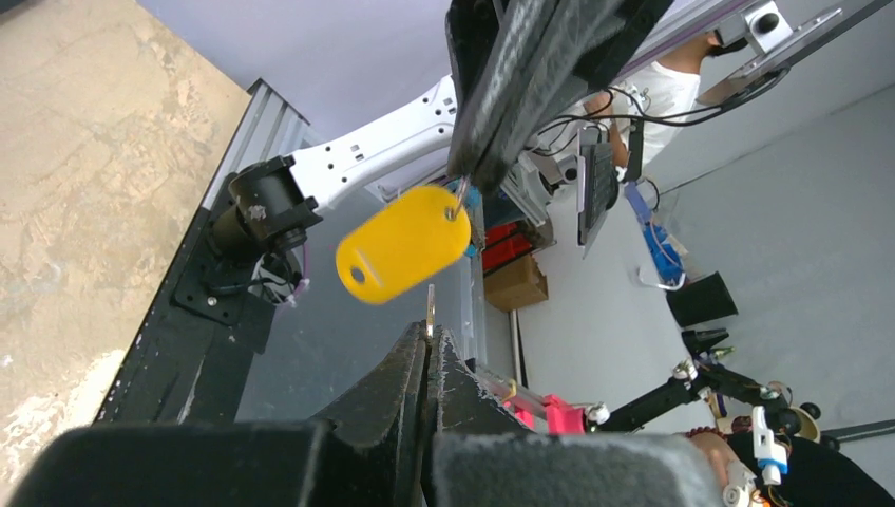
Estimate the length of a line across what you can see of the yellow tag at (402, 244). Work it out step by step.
Real size ≈ 2.1 cm
Edges: (380, 211), (425, 279)
Apparent size = √((425 - 380)² + (279 - 211)²) = 82 px
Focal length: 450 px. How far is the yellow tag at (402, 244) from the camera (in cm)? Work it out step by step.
Depth = focal length · real size / apparent size = 450 · 2.1 / 82 = 11.5 cm
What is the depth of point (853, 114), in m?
2.533
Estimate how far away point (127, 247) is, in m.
0.446
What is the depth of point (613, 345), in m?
2.493
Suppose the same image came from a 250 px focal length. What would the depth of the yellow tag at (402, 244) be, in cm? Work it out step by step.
Depth = focal length · real size / apparent size = 250 · 2.1 / 82 = 6.4 cm
